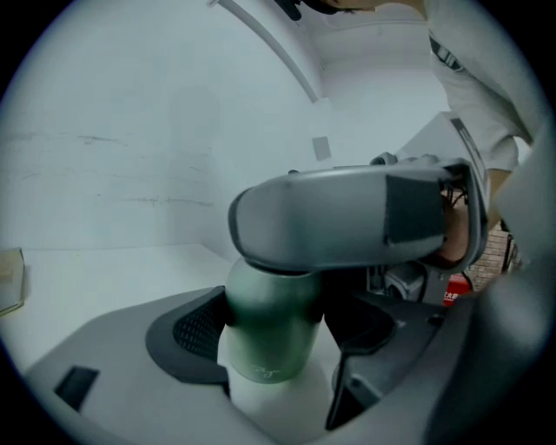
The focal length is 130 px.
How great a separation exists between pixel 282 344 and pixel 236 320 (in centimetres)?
4.2

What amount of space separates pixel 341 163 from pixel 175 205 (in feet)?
4.461

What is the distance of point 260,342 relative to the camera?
3.30 inches

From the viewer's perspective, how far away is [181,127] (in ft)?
1.039

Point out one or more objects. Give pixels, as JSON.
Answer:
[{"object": "travel cup", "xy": [260, 348]}]

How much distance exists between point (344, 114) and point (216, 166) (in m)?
1.495

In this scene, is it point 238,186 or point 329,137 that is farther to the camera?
point 329,137

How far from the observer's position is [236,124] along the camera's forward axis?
19.21 inches

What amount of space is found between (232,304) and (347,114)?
1759mm

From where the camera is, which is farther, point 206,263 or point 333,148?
point 333,148

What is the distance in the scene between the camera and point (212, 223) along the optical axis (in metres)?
0.467

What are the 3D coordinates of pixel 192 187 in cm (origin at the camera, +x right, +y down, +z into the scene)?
(-29.2, -12.0, 39.1)

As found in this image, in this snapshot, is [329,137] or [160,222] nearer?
[160,222]

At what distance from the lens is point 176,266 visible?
0.798 feet

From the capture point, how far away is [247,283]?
0.276 ft

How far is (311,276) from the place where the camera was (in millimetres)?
85

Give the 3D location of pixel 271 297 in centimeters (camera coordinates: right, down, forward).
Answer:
(-0.5, 4.9, 7.8)

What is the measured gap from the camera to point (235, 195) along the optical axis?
1.781 ft
